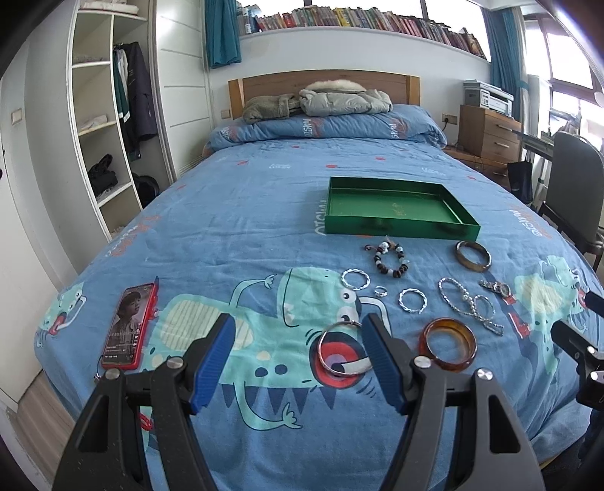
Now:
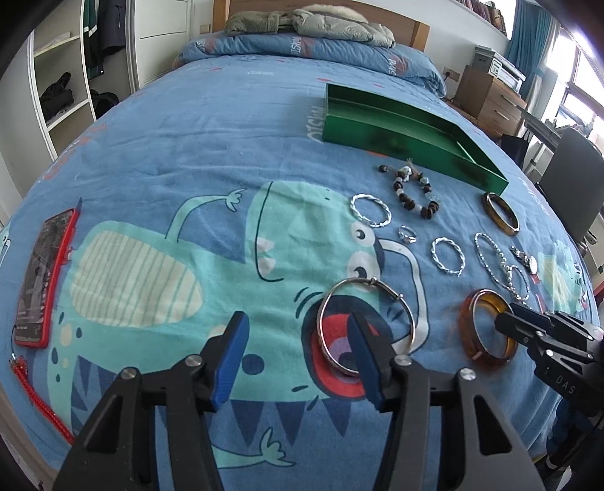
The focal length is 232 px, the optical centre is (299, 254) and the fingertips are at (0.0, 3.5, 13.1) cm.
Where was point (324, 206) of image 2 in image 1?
[323, 281]
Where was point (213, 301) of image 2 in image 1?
[259, 338]
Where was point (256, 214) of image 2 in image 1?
[282, 289]
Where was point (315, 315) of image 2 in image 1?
[317, 343]
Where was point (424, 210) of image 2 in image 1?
[395, 272]
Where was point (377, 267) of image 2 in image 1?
[356, 314]
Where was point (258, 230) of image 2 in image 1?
[284, 299]
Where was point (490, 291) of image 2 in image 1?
[449, 319]
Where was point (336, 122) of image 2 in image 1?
[333, 220]
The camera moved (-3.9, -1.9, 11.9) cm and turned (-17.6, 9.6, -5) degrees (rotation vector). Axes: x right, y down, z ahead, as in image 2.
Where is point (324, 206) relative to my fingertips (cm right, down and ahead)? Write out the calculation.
Same point in image 1: (323, 281)
Lens distortion: small
Corrected for the turn = (323, 281) rotated by (17.6, -9.6, 5) degrees = (285, 209)
Disparity in x = 285 - 324 = -39 px
Pixels from centre = 285 - 299 = -14 px
Depth = (focal length * move right - pixels from centre * move ahead) / disparity = (232 * (-3.9) - (-14) * 11.9) / (-39) = (-904.8 - (-166.6)) / (-39) = -738.2 / (-39) = 18.9 cm
Right of the camera = (x - centre x) * depth / focal length = (324 - 299) * 18.9 / 232 = 2.0 cm
Down from the camera = (y - centre y) * depth / focal length = (206 - 254) * 18.9 / 232 = -3.9 cm
From the fingertips = (right, down, depth) - fingertips = (2.0, -3.9, 18.9) - (0.0, 3.5, 13.1) = (2.0, -7.4, 5.8) cm
Between the fingers? no
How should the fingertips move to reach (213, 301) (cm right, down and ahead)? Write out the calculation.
Same point in image 1: (259, 338)
Lens distortion: too large to triangulate
Depth ≈ 14.1 cm
Right of the camera ≈ -5.6 cm
Down from the camera ≈ 3.0 cm
From the fingertips = (right, down, depth) - fingertips = (-5.6, 3.0, 14.1) - (0.0, 3.5, 13.1) = (-5.6, -0.5, 1.0) cm
Between the fingers? no
